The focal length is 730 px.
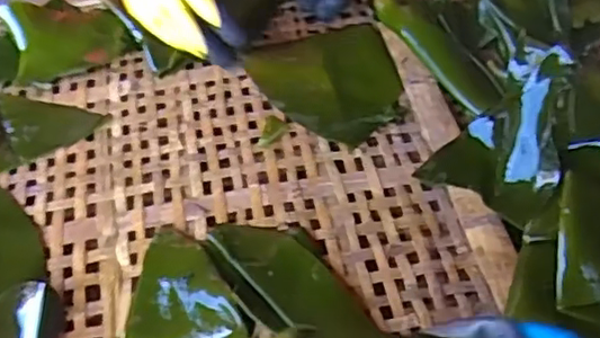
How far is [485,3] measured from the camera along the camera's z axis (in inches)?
29.53

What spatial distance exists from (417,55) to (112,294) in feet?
1.27

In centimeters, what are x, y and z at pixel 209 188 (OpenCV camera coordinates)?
(-8.3, 1.8, 66.9)

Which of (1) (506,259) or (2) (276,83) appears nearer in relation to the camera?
(1) (506,259)

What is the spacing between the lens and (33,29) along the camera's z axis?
2.769ft

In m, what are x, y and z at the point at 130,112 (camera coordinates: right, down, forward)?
(-0.174, -0.058, 0.747)

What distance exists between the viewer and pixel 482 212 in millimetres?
634

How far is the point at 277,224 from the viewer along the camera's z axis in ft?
2.08

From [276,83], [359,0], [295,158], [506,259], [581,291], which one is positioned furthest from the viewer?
[359,0]

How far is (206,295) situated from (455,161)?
0.864 ft

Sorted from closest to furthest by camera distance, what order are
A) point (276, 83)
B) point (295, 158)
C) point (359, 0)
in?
point (295, 158) < point (276, 83) < point (359, 0)

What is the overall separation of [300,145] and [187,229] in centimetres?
13.7

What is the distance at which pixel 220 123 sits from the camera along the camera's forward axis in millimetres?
725

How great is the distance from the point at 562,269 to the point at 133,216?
0.36 meters

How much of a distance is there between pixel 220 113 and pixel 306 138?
0.10 meters

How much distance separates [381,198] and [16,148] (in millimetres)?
365

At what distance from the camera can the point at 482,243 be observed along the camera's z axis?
617 millimetres

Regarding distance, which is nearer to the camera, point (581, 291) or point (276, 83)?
point (581, 291)

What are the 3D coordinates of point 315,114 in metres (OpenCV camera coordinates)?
(0.016, -0.055, 0.725)

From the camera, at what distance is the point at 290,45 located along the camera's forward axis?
2.595 feet

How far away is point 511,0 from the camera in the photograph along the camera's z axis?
0.75m

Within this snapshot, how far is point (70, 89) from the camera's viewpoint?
30.95 inches

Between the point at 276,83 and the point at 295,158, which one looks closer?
the point at 295,158
